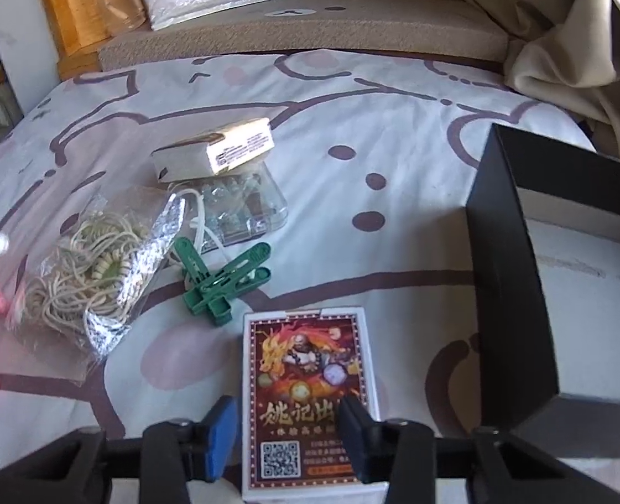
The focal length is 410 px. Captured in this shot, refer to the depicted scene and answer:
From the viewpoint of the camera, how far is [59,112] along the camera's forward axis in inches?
17.02

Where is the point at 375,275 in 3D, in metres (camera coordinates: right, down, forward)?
(0.037, 0.013, 0.234)

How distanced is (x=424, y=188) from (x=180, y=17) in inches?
18.18

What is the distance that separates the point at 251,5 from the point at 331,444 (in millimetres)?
612

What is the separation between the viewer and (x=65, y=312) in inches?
7.89

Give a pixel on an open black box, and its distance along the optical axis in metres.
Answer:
(614, 296), 0.221 metres

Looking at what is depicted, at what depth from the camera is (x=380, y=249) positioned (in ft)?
0.811

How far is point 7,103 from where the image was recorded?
1.990 feet

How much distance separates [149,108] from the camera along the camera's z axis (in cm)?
40.0

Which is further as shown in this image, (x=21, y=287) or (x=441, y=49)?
(x=441, y=49)

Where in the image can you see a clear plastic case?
(242, 207)

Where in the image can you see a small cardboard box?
(215, 152)

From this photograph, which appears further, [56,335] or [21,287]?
[21,287]

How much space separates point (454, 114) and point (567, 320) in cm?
23.6

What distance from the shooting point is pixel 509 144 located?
22.9 centimetres

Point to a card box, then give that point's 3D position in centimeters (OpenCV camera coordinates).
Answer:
(310,394), at (0.0, 6.0, 16.7)

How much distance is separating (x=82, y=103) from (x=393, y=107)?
36.9cm

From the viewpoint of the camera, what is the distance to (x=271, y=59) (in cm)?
46.3

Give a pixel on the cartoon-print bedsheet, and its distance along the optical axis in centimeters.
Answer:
[392,102], 38.1 centimeters

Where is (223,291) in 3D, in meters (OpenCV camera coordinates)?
(-0.045, 0.020, 0.210)

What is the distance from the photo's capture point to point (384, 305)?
8.66 inches

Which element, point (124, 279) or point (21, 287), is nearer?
point (124, 279)
